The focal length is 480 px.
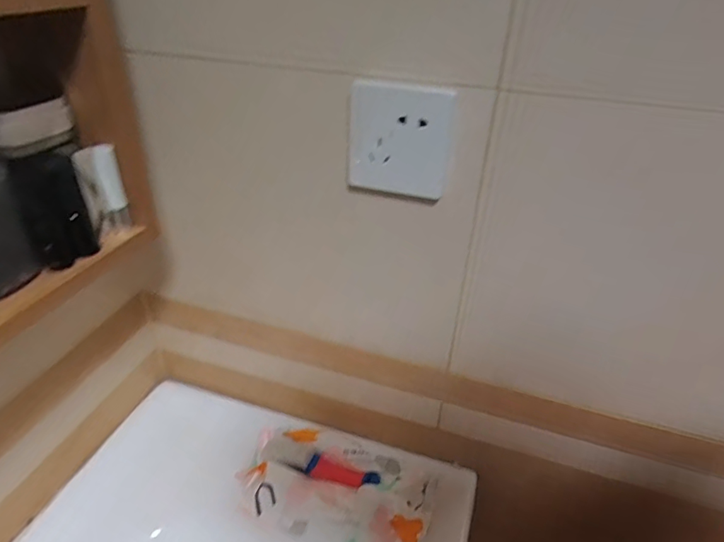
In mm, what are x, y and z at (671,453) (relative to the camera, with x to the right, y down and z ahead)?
(319, 188, 496)

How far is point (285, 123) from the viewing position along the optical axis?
16.21 inches

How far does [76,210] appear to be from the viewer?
1.283ft

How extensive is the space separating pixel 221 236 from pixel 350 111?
0.648 feet

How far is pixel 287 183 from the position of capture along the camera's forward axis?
1.487ft

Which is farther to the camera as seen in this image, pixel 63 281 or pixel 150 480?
pixel 150 480

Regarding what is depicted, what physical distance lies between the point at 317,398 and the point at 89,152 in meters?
0.391

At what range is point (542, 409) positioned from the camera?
0.517m

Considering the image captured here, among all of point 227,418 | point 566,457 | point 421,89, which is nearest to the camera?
point 421,89

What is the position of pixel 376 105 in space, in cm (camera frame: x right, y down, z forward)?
(1.1, -13.4, 38.9)

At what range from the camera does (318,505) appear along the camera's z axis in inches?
21.32

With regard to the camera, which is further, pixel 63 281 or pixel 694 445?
pixel 694 445

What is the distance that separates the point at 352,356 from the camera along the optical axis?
569 mm

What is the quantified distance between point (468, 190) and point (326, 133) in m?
0.130

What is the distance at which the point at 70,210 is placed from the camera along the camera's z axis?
0.386m

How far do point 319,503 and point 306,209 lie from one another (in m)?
0.330

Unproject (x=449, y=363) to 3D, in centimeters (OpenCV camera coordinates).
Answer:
(9.5, 10.2, 52.6)

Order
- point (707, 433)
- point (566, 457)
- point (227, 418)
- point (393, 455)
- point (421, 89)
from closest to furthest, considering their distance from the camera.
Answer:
point (421, 89) → point (707, 433) → point (566, 457) → point (393, 455) → point (227, 418)

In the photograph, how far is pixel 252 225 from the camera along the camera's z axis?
0.487 m

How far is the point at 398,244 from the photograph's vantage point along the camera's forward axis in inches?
18.36

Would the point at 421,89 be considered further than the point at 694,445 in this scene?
No

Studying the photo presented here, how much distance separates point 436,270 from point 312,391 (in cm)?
26.0

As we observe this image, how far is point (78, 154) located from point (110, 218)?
6.3cm
